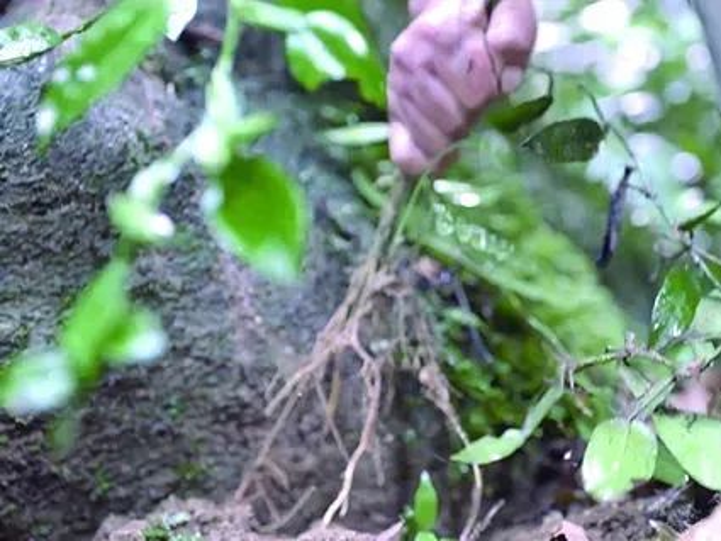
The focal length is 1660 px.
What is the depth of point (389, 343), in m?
1.072
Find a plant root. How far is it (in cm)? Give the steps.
Pixel: (326, 367)
Edge pixels: (275, 529), (408, 184)
Apparent size = sqrt((408 - 275)^2 + (529 - 184)^2) = 370 px
Real size: about 23.3 cm
Distance from the camera = focal length * real size / apparent size = 1660 * 23.3 / 370 = 104.5 cm
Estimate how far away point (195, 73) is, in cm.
110.7
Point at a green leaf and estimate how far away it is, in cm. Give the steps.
Pixel: (260, 216)
Edge pixels: (229, 163), (294, 278)
Apparent size = sqrt((294 - 229)^2 + (278 - 163)^2) = 132 px
Real size: about 5.2 cm
Distance from the camera = focal length * real size / apparent size = 1660 * 5.2 / 132 = 65.4 cm
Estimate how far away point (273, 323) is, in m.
1.054
